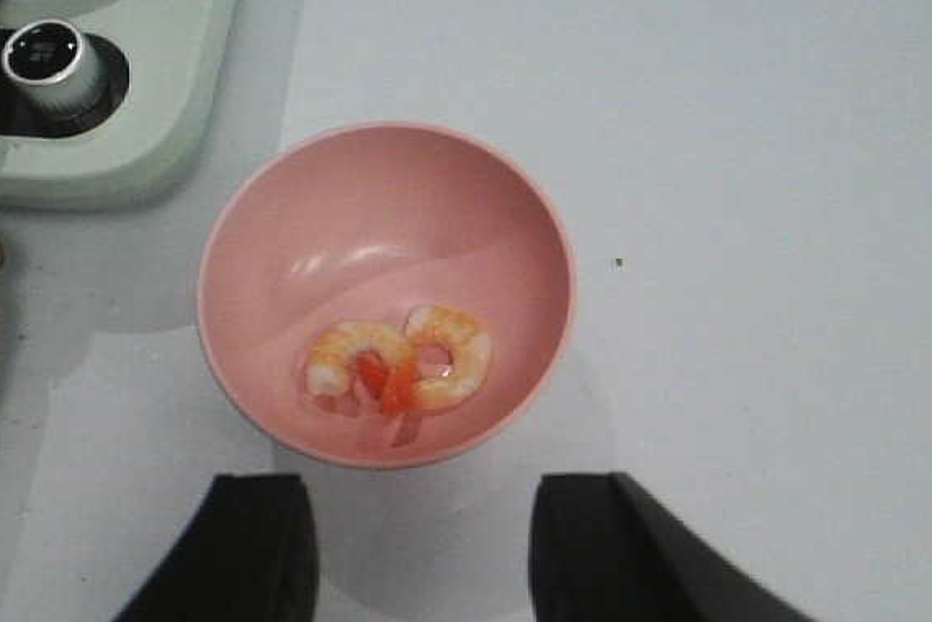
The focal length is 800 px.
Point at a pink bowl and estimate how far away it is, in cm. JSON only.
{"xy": [373, 221], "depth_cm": 33.7}
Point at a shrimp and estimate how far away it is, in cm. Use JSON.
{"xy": [453, 329], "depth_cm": 32.4}
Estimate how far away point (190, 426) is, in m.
0.33
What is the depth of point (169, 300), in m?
0.35
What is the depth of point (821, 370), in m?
0.33
